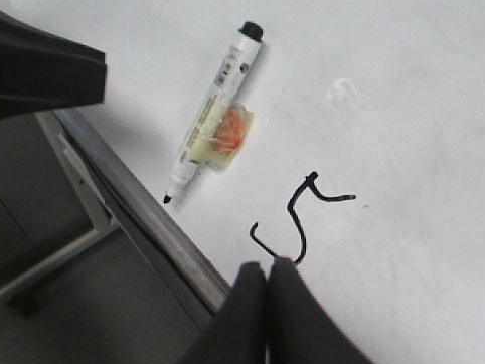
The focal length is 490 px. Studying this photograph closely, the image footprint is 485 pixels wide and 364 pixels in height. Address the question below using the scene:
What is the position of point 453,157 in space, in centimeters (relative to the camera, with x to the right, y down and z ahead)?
(10.3, -1.2, 23.5)

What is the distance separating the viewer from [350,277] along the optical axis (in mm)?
271

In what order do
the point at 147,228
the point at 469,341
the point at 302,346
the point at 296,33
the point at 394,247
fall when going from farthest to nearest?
the point at 147,228 > the point at 296,33 > the point at 394,247 > the point at 469,341 > the point at 302,346

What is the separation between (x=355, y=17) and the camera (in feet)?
0.88

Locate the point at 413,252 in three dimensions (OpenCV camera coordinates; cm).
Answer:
(8.7, 3.6, 24.8)

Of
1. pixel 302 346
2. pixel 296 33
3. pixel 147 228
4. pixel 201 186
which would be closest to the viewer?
pixel 302 346

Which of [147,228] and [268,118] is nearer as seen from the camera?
[268,118]

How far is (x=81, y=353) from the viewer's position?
1.23 meters

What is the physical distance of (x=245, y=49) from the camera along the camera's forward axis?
289 mm

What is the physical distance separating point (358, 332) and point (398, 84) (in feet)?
0.44

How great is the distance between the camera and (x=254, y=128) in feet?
1.03

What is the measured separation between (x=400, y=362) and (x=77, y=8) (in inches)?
14.86

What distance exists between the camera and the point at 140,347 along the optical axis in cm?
121.3

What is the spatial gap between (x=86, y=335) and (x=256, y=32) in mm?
1136

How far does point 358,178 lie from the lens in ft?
0.88

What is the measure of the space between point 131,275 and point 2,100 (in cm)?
111.7

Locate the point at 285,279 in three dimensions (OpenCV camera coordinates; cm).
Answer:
(0.9, 2.0, 10.1)

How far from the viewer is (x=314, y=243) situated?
0.28 metres

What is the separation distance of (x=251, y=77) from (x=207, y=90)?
0.04 meters

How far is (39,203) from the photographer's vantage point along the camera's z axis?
116.5 cm

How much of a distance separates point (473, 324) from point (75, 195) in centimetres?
109.5

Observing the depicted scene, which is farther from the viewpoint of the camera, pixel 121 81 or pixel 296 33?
pixel 121 81

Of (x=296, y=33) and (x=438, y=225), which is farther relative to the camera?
(x=296, y=33)
